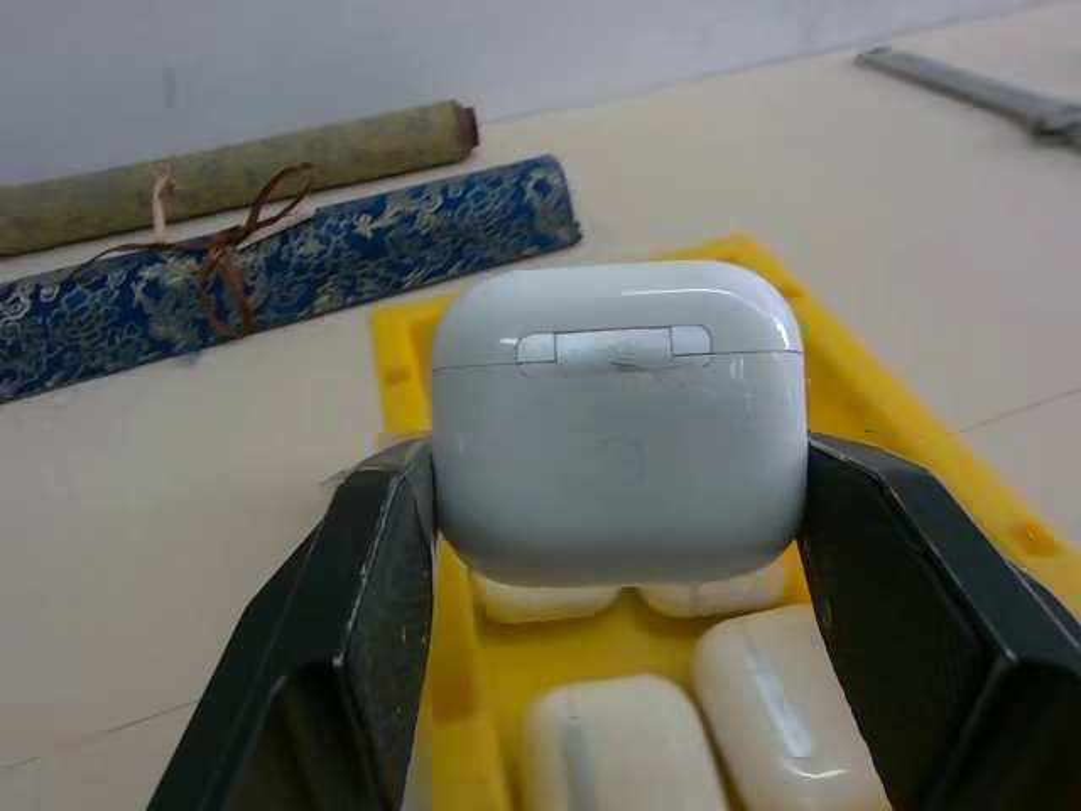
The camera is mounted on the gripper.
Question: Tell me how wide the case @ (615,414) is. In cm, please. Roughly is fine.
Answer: About 5 cm

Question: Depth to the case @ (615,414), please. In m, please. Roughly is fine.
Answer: About 0.09 m

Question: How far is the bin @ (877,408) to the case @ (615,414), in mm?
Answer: About 100 mm

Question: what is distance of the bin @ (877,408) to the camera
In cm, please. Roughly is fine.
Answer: About 16 cm

